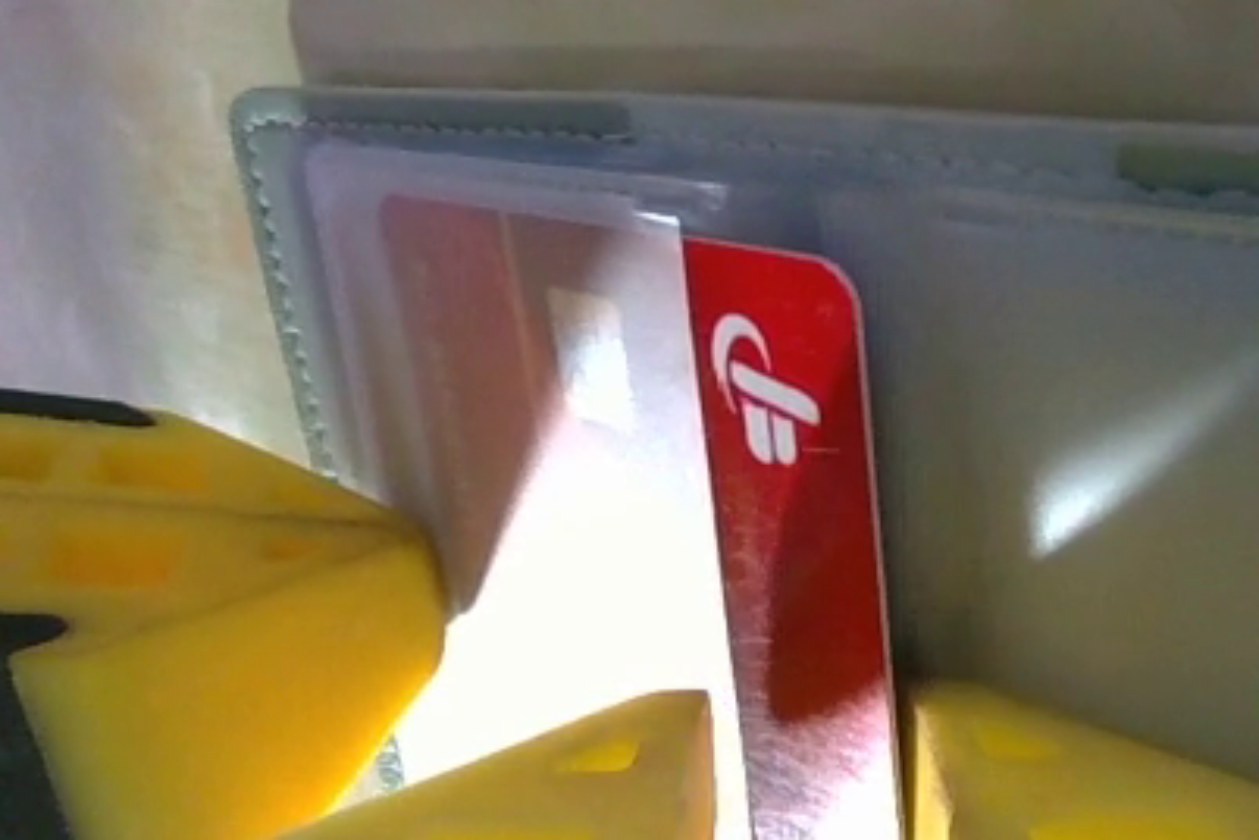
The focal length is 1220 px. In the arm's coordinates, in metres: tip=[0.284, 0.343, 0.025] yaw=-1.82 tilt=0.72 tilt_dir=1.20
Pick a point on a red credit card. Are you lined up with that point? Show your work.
Red credit card: pixel (771, 311)
Going straight down, the gripper lands at: (826, 728)
Offset right in the image ≈ -0.004 m
Offset up in the image ≈ 0.034 m
Image right, in the arm's axes = (cos(yaw), sin(yaw)) = (cos(-1.82), sin(-1.82)) = (-0.247, -0.969)
Image up, in the arm's axes = (-sin(yaw), cos(yaw)) = (0.969, -0.247)
Move = offset right × image right + offset up × image up = -0.004 × (-0.247, -0.969) + 0.034 × (0.969, -0.247) = (0.034, -0.005) m
New position = tip + move = (0.284, 0.343) + (0.034, -0.005) = (0.318, 0.338) m
Length of the move = √(0.034² + (-0.005)²) = 0.034 m
Lined up (within 0.02 m)? 0.034 ≥ 0.02, so no
